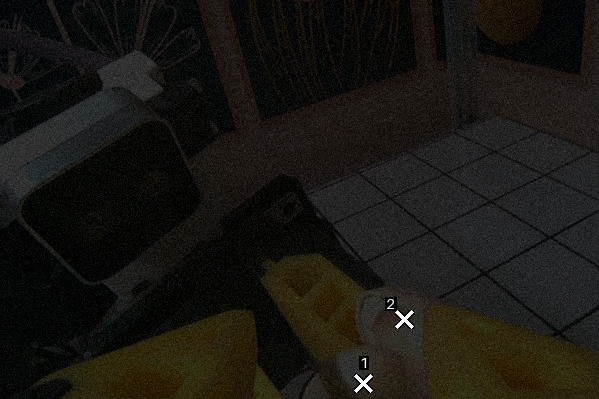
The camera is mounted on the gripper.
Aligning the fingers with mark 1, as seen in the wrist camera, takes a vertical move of 0.9 cm down.
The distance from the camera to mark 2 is 10.4 cm.
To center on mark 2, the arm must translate right.
